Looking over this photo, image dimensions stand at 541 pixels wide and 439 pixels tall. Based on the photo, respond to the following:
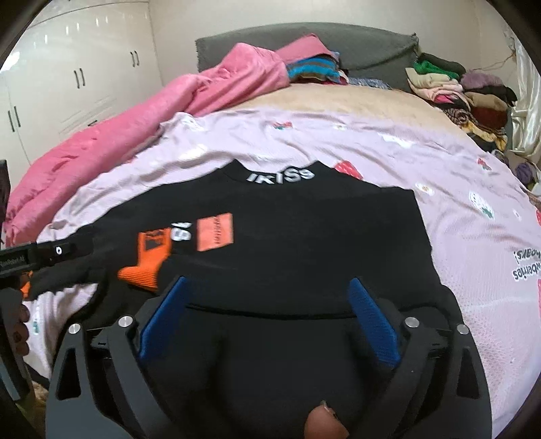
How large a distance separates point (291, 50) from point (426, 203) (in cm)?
169.4

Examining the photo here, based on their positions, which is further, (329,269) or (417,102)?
(417,102)

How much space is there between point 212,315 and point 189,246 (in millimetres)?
89

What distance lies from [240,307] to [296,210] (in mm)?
129

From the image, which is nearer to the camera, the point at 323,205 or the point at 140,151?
the point at 323,205

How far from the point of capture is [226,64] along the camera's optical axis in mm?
1044

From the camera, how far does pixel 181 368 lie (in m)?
0.13

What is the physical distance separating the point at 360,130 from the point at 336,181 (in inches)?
10.89

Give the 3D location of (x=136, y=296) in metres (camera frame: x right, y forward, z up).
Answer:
(-0.138, 0.174, -0.078)

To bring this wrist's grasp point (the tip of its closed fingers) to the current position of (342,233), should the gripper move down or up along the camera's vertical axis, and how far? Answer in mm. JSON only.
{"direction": "up", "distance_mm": 24}

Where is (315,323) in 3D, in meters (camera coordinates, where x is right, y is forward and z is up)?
(0.038, 0.150, -0.082)

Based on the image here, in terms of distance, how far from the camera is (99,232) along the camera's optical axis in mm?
253

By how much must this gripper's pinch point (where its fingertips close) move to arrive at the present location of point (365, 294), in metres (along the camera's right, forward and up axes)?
(0.047, -0.038, 0.000)

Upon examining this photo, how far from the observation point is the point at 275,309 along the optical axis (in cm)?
16.0

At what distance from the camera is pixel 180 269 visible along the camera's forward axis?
0.18 m

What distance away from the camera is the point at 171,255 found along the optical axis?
0.669 feet

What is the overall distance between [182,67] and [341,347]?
2871 mm

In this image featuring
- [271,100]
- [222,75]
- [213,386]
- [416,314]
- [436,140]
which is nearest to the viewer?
[213,386]

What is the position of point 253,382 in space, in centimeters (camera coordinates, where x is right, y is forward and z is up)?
(-1.1, 11.9, -11.9)

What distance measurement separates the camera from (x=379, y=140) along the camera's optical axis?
400mm

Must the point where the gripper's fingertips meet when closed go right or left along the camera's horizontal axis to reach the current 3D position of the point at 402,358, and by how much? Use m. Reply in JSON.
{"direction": "right", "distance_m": 0.043}

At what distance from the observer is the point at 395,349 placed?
5.5 cm

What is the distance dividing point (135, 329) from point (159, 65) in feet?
10.20

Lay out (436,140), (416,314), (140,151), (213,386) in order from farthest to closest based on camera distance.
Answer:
(140,151)
(436,140)
(416,314)
(213,386)

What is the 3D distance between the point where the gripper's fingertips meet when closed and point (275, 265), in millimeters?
58

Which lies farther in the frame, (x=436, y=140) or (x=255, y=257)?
(x=436, y=140)

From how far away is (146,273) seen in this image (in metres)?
0.18
